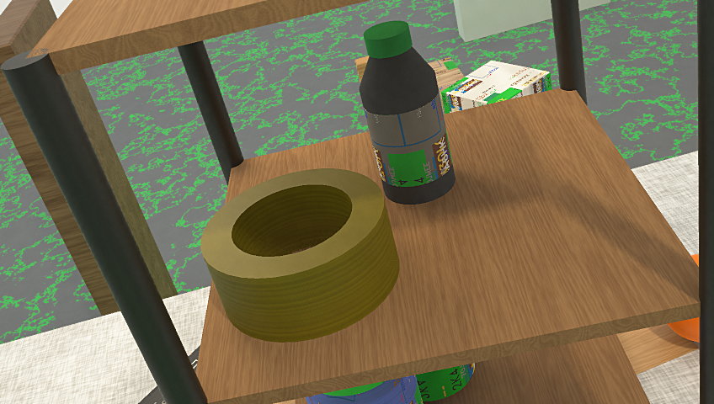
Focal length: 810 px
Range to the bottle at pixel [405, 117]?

~529 millimetres

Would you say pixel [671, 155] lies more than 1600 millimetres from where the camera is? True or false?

true

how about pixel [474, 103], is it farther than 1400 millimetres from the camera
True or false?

false

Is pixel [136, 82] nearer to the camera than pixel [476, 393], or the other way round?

pixel [476, 393]

